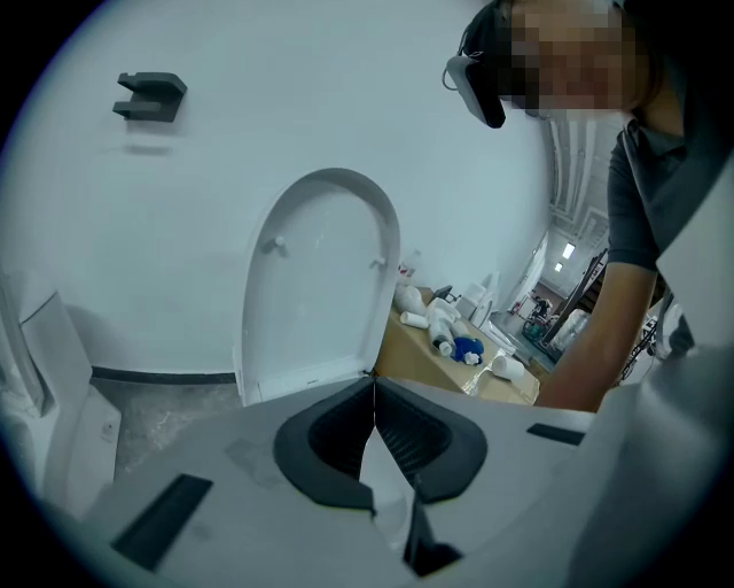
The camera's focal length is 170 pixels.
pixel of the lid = (322, 288)
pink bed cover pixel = no pink bed cover in this image
